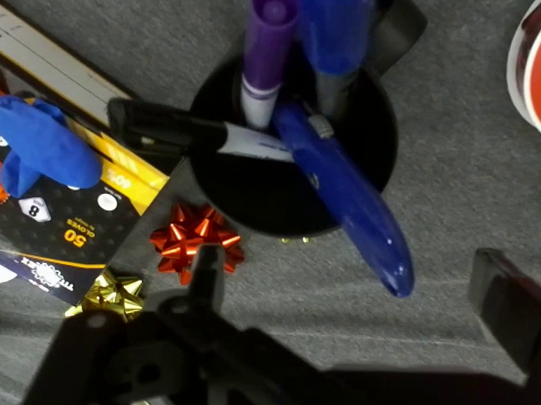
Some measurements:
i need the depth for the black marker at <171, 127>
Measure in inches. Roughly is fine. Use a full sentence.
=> The z-distance from the camera to the black marker at <171, 127> is 6 in.
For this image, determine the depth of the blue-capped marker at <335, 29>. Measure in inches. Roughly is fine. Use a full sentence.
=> The blue-capped marker at <335, 29> sits 4 in from the camera.
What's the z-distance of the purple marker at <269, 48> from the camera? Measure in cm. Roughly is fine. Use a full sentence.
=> The camera sees the purple marker at <269, 48> at a depth of 13 cm.
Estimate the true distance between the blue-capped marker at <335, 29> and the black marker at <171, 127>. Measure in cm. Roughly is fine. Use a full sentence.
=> Taking depth into account, the blue-capped marker at <335, 29> and the black marker at <171, 127> are 6 cm apart.
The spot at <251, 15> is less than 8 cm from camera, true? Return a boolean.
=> False
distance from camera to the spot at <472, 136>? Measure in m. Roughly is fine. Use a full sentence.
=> The distance between the lens and the spot at <472, 136> is 0.27 m.
